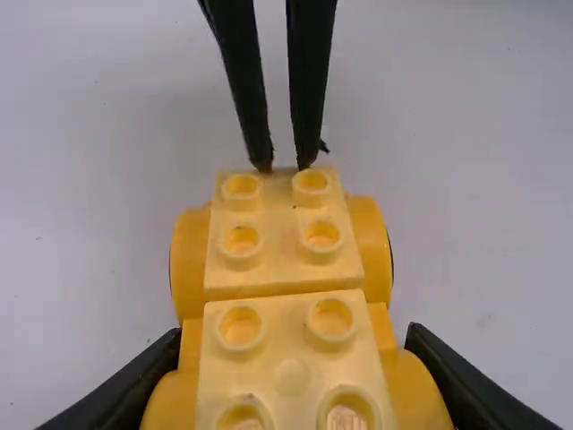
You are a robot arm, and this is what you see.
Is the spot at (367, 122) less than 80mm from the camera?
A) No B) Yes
A)
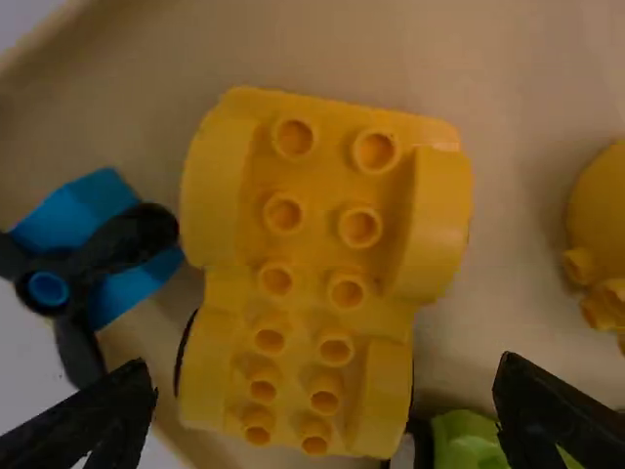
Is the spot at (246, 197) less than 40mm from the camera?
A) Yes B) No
B)
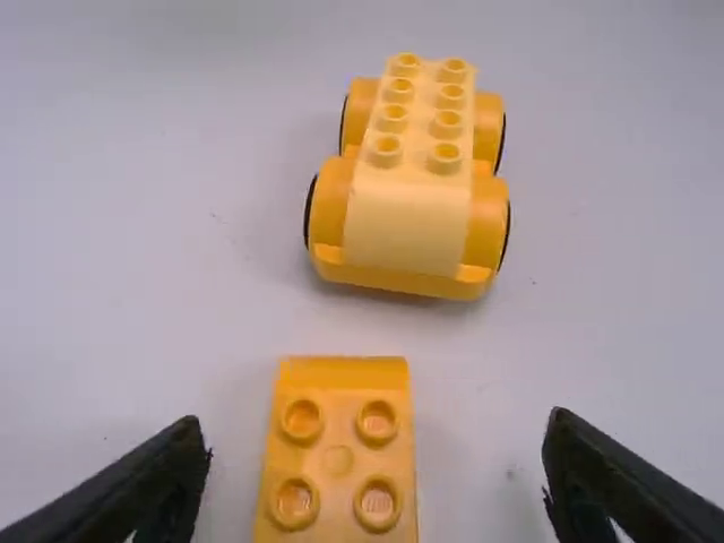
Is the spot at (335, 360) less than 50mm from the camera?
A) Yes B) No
B)
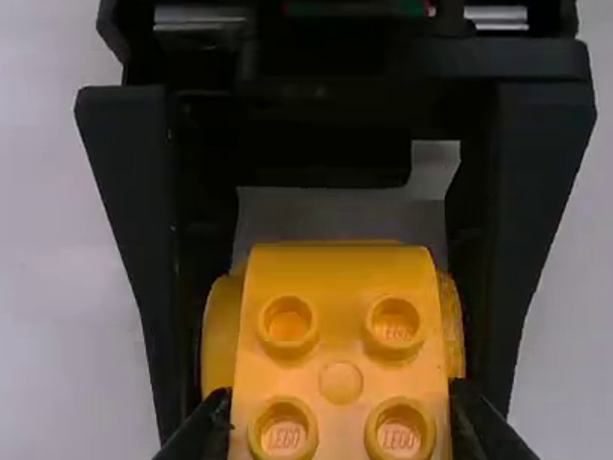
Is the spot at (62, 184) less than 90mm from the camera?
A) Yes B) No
B)
